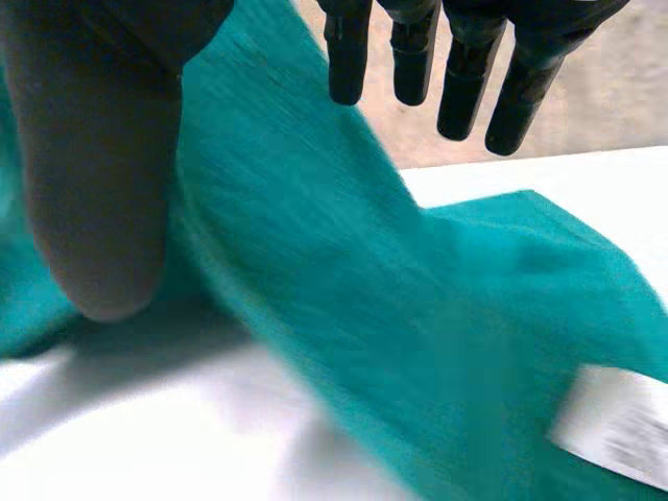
Query: distance camera the spot at pixel (544, 122)
Reply in plain English.
Result: Estimated at 57.1 centimetres.
Query: Quick sanity check: the spot at pixel (628, 50) more than 30 centimetres out from the camera? Reply YES or NO.
Result: YES
Query: is the camera less than 30 centimetres away from the spot at pixel (429, 144)
Reply YES or NO.
Result: NO
Query: Who is nearer to the camera, the spot at pixel (578, 73) or the spot at pixel (443, 145)? Reply in plain English.
Result: It looks like the spot at pixel (578, 73) is nearer.
Query: Check whether the distance from the camera to the spot at pixel (609, 191) exceeds 70 centimetres. Reply YES or NO.
Result: NO
Query: What depth would a depth sensor at the camera report for the spot at pixel (615, 133)? Reply in plain English.
Result: I'd say 53.4 centimetres.
